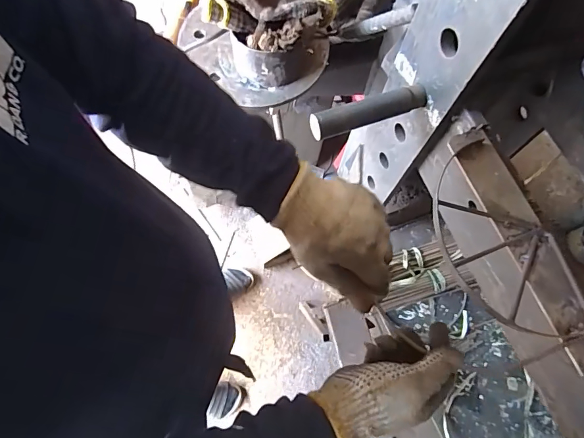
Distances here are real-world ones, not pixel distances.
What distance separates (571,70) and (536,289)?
412mm

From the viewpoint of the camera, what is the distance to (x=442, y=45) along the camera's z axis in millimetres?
467

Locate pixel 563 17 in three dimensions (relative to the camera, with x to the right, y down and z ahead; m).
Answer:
(0.421, -0.313, 0.615)

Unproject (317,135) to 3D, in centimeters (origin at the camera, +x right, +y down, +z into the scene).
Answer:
(3.4, -10.9, 51.7)

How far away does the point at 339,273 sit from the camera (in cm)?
38.3

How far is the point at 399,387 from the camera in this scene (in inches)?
12.99

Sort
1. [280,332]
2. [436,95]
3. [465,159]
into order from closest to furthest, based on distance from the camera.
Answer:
[465,159] < [436,95] < [280,332]

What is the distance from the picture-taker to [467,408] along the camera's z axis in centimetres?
87.9

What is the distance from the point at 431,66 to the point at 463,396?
0.733 m

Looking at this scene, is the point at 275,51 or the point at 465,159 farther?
the point at 275,51

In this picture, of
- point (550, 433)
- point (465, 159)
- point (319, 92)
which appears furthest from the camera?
point (550, 433)

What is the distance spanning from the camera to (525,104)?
73.4 cm

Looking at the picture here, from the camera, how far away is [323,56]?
65.6 centimetres

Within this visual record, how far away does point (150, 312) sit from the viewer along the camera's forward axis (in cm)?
40.1

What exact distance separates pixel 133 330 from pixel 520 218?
42.3cm

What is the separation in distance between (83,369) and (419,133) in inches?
20.07

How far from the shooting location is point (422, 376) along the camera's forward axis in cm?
34.0

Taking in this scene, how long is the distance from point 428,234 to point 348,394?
2.468 ft

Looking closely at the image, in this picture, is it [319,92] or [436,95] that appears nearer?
[436,95]

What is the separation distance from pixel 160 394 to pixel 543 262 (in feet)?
1.348

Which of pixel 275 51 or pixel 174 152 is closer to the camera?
pixel 174 152

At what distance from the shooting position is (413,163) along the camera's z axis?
0.641m

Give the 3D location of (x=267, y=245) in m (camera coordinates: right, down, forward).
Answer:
(-0.088, 0.095, 1.408)
